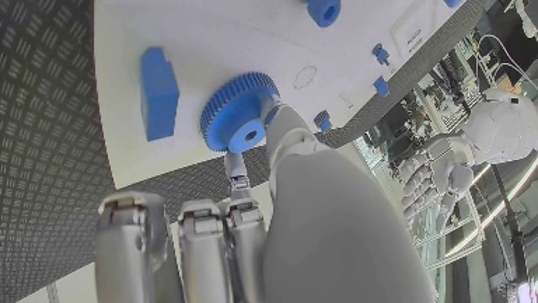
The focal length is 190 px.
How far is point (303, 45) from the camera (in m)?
0.11
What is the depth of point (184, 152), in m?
0.12
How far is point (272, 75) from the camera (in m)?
0.12
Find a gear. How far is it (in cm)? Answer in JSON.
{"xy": [240, 114], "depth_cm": 11.4}
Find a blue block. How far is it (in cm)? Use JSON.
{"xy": [159, 94], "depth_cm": 5.2}
